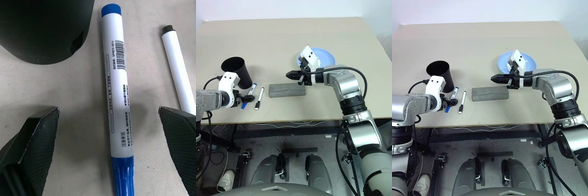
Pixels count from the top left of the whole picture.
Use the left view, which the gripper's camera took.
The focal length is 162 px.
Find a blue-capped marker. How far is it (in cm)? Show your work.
Location: (118, 94)
Edge pixels: (107, 100), (128, 99)
Apparent span = √((128 − 107)² + (100 − 99)²) = 21 px
Actual span ≈ 1.4 cm
Depth = focal length × actual span ÷ apparent span = 162 × 1.4 ÷ 21 = 10.8 cm
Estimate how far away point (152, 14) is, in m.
0.128
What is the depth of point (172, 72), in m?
0.116
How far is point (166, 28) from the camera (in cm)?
12.0
